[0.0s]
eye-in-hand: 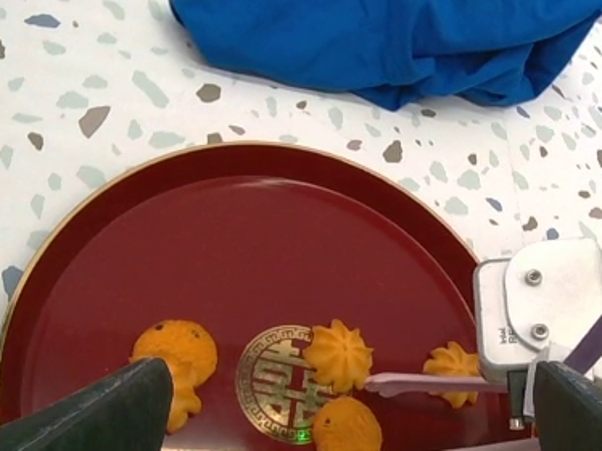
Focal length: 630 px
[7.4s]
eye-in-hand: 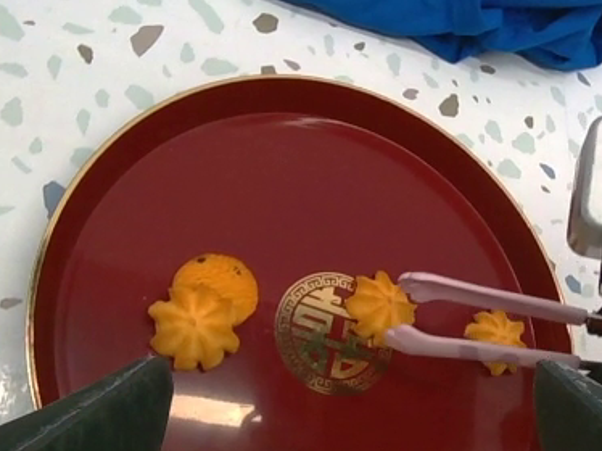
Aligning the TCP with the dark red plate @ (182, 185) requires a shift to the left.
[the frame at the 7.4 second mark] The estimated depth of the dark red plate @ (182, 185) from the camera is 33.8 centimeters.
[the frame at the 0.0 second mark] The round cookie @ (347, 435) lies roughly 21.9 centimeters from the fingertips.
